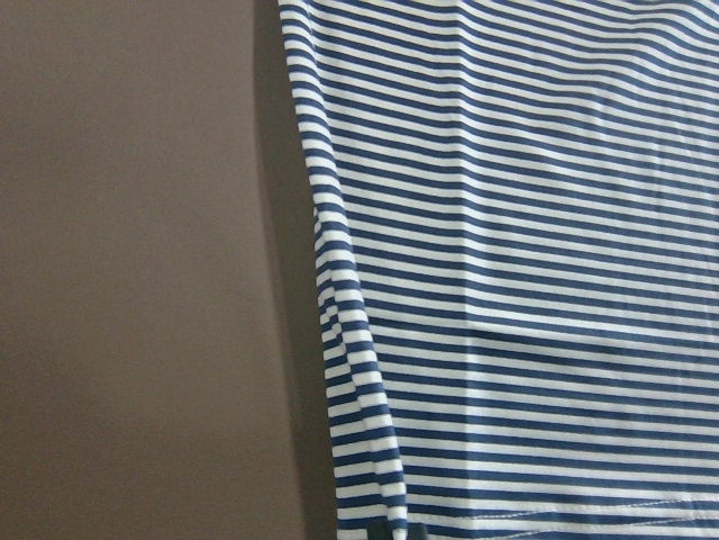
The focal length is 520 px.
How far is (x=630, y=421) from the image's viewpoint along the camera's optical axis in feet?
0.675

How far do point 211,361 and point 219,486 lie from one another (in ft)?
0.131

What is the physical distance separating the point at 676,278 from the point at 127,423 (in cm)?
22.2

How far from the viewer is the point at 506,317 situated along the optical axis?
201 millimetres

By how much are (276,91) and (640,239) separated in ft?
0.533

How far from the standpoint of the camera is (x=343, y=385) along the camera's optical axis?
0.177m

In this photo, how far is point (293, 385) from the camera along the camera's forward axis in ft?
0.588

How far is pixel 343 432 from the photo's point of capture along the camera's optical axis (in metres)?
0.175

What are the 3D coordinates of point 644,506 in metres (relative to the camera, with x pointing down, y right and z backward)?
(0.090, 0.109, -0.200)

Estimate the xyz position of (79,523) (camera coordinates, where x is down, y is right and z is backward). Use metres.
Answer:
(0.076, -0.085, -0.158)

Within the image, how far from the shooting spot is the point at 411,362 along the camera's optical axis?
0.189m

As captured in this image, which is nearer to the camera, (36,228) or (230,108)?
(36,228)

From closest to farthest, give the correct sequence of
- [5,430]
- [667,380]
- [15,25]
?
[5,430], [15,25], [667,380]

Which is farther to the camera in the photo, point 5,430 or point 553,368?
point 553,368

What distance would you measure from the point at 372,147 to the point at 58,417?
0.462 ft

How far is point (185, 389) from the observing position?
171 millimetres

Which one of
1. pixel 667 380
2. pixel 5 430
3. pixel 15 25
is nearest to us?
pixel 5 430

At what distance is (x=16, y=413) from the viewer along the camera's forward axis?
0.159m

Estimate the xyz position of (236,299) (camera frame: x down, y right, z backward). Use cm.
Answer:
(0.9, -4.3, -18.0)

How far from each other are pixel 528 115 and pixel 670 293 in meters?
0.096

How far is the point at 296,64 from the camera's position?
0.632 feet

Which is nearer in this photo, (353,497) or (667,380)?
(353,497)

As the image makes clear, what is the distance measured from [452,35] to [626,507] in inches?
7.88
